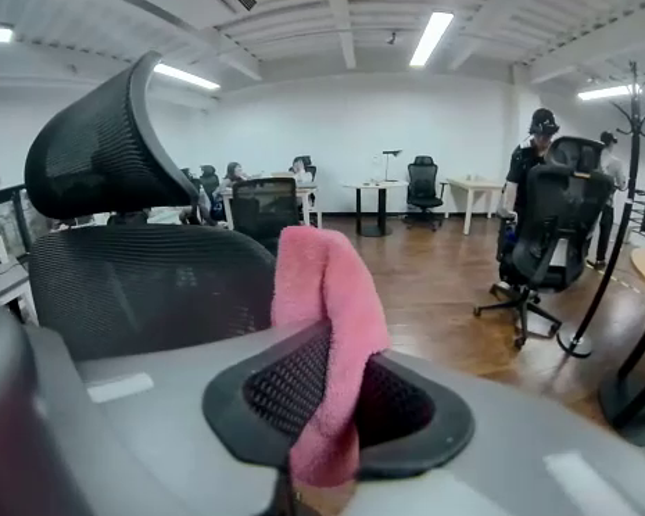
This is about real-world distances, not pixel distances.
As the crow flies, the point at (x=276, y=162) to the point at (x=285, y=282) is 3.9 m.
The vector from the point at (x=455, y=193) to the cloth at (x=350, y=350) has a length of 4.0 m.
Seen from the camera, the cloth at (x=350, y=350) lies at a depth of 0.1 m.
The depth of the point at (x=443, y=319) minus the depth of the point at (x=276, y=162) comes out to -2.2 m.
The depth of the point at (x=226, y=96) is 3.2 m.
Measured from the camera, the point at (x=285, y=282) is 0.1 m away.
